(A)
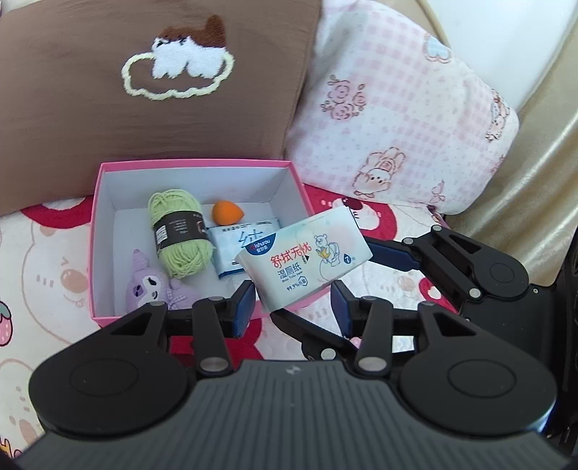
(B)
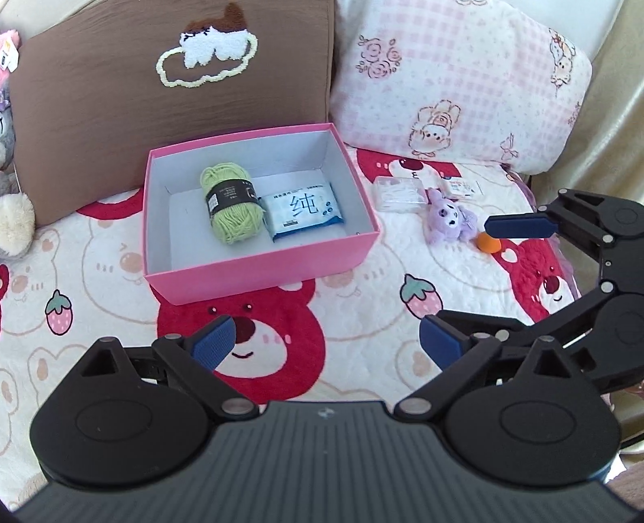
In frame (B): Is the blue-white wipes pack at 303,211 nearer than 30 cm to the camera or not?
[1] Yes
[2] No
2
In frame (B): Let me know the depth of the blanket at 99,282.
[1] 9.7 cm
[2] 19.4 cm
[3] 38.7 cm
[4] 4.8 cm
3
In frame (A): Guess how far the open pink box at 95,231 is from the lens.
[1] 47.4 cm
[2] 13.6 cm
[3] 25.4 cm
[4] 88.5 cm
3
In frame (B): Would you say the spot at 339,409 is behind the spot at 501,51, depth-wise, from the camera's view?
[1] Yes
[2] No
2
